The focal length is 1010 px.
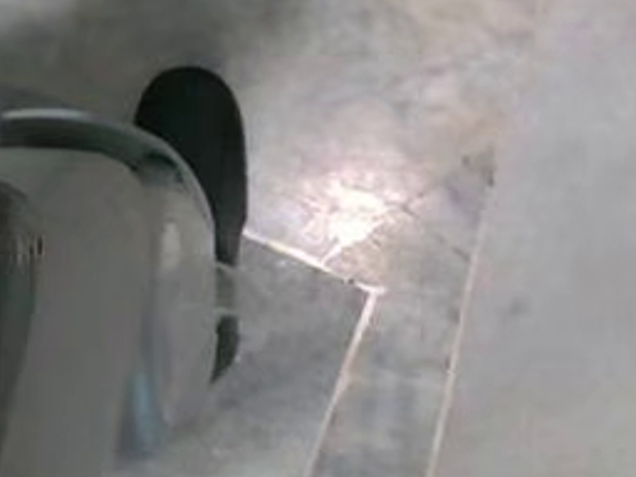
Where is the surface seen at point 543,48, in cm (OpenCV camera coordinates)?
(13.8, -11.8, 62.4)

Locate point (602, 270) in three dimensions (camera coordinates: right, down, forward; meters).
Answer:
(0.177, 0.019, 0.644)

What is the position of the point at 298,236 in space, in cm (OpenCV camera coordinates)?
(-1.3, -0.2, 62.9)

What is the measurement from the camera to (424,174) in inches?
24.77

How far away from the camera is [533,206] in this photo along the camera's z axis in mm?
636

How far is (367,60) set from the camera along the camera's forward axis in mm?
618

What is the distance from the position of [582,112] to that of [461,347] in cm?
16.4

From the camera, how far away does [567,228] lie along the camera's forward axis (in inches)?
25.17

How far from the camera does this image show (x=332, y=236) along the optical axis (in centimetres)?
63.1

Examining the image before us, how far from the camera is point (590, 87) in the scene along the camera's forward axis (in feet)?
2.06

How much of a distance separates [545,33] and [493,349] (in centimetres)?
20.0

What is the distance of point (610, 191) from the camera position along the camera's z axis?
0.64 metres

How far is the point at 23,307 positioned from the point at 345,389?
0.55 meters

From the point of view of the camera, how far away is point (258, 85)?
616mm

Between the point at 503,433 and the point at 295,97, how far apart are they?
0.817ft

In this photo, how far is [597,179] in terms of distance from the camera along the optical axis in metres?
0.64

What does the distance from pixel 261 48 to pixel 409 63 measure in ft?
0.30

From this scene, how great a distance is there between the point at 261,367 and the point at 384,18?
22.9cm
